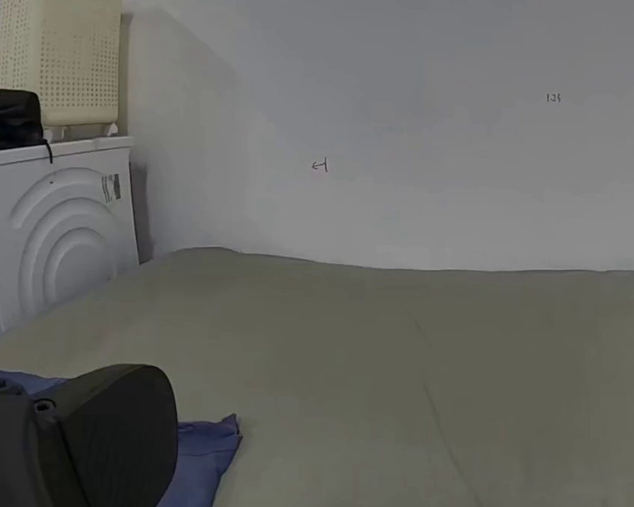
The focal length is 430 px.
Question: What is the distance between the camera and the spot at pixel (352, 382) in cm?
Answer: approx. 62.0 cm

Question: please estimate depth for the spot at pixel (343, 242)
Report lengths in cm.
Answer: approx. 121.8 cm

Question: Compute the depth of the spot at pixel (627, 181) in camera coordinates. Report lengths in cm.
Answer: approx. 92.4 cm

Question: I need the actual distance from the spot at pixel (627, 181) to the spot at pixel (288, 238), not the on-screen one. Report lengths in cm.
Answer: approx. 98.7 cm

Question: what is distance of the spot at pixel (186, 394) to the camera
Report lengths in cm.
Answer: approx. 60.2 cm

Question: How far off is the spot at pixel (195, 114) from whoever took this picture in cm?
Answer: approx. 126.0 cm

